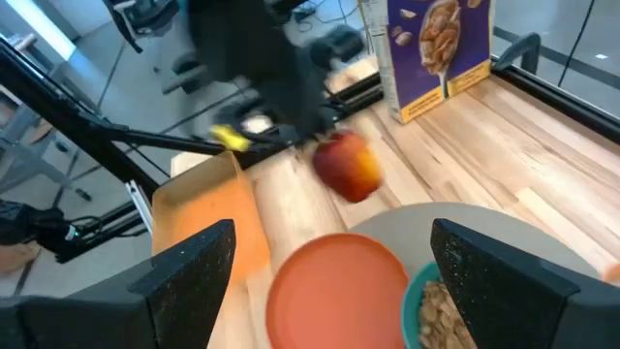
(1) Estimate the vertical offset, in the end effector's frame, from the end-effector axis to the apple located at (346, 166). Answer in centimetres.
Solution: Down by 5.1 cm.
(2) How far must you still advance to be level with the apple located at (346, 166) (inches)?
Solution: About 8.8 in.
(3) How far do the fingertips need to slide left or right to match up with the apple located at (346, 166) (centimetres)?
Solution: Right by 3.0 cm.
